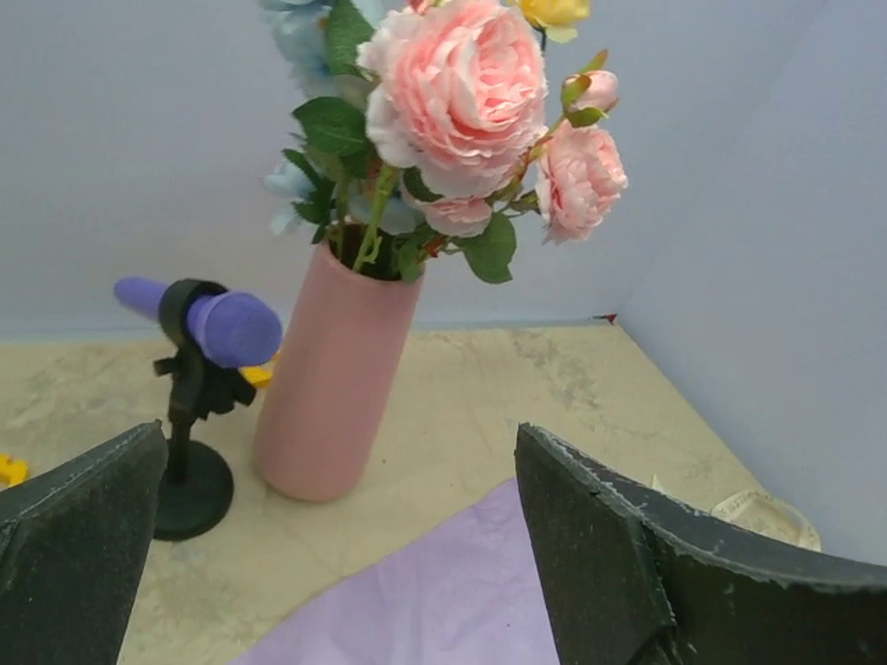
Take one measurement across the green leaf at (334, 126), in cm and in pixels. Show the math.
Real span ≈ 3.6 cm
Edges: (318, 96), (350, 155)
Apparent span = √((350 − 318)² + (155 − 96)²) = 67 px
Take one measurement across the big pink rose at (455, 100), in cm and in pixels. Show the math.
Real span ≈ 7.3 cm
Edges: (367, 112), (546, 88)
Apparent span = √((546 − 367)² + (112 − 88)²) = 181 px
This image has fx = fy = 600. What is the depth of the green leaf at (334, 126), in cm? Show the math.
Distance = focal length × real span ÷ apparent span = 600 × 3.6 ÷ 67 = 32.2 cm
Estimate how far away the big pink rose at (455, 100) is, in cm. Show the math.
Distance = focal length × real span ÷ apparent span = 600 × 7.3 ÷ 181 = 24.2 cm
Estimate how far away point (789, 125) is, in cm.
80.1
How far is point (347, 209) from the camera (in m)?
0.413
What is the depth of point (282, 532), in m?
0.576
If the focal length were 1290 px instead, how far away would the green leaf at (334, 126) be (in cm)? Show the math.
Distance = focal length × real span ÷ apparent span = 1290 × 3.6 ÷ 67 = 69.3 cm
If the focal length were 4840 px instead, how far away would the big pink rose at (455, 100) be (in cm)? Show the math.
Distance = focal length × real span ÷ apparent span = 4840 × 7.3 ÷ 181 = 195.2 cm
